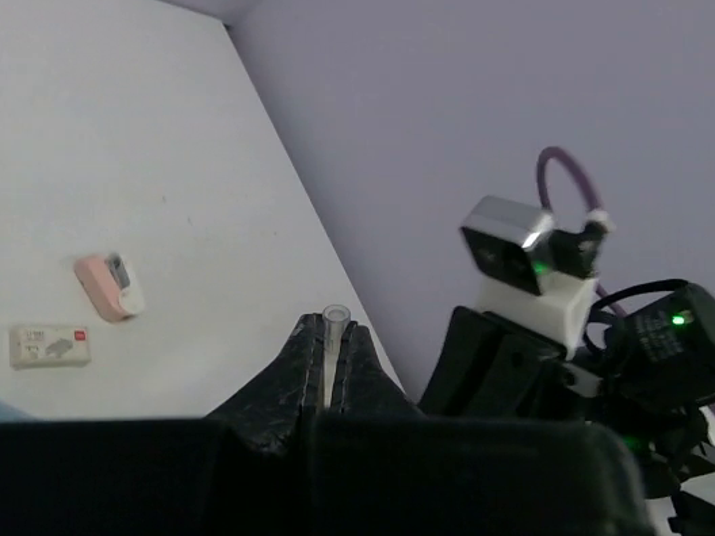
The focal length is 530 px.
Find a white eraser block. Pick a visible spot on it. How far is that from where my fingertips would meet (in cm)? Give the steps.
Where the fingertips would meet: at (335, 333), depth ≈ 14.9 cm
White eraser block: at (37, 347), depth ≈ 40.2 cm
Forward = object depth − fingertip depth = 40.2 − 14.9 = 25.3 cm
Right of the fingertips ≈ -23.8 cm
Down from the fingertips ≈ 3.9 cm
Distance = √(forward² + right² + down²) = √(25.3² + (-23.8)² + 3.9²) = 35.0 cm
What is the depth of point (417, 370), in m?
0.873
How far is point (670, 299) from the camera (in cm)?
27.4
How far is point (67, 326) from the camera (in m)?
0.428
